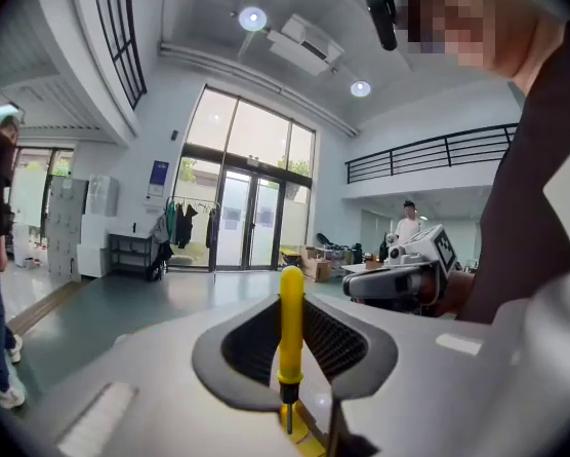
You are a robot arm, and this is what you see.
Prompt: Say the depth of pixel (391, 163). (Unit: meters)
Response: About 3.471 meters.

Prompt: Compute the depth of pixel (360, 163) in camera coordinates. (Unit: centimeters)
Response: Close to 439.3 centimeters.

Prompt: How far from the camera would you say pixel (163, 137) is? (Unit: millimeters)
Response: About 2291 millimeters.

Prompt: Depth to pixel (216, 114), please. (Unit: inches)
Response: Looks like 118.9 inches.

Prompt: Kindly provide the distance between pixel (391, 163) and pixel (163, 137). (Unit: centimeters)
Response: The distance is about 544.0 centimeters.

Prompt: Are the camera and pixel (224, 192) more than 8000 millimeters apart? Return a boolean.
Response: False

